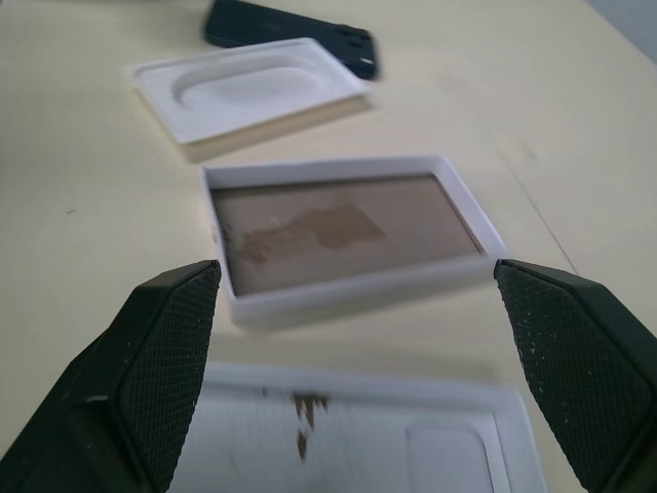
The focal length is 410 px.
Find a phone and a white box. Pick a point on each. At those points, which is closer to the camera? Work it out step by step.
Phone: pixel (236, 23), depth ~ 36.1 cm
White box: pixel (272, 172), depth ~ 27.0 cm
Compare the depths: 27.0 < 36.1
Closer: white box
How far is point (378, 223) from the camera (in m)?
0.274
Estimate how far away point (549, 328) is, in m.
0.079
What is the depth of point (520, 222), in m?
0.311
